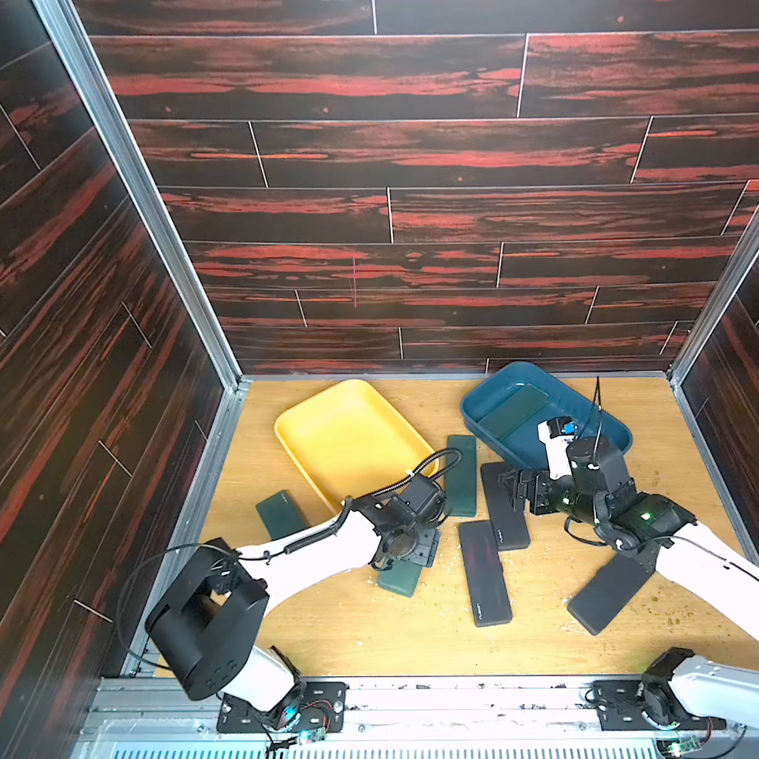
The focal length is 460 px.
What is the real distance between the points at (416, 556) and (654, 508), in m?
0.385
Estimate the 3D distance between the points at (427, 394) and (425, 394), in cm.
0.4
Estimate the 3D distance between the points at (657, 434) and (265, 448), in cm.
92.2
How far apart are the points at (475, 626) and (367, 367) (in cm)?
69.8
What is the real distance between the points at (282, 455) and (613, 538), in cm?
70.2
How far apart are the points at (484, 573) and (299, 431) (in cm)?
53.5
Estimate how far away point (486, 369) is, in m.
1.250
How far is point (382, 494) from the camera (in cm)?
70.7
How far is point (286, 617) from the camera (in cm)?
85.0
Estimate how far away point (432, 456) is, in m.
0.715
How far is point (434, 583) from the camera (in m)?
0.885
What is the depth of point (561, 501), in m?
0.666
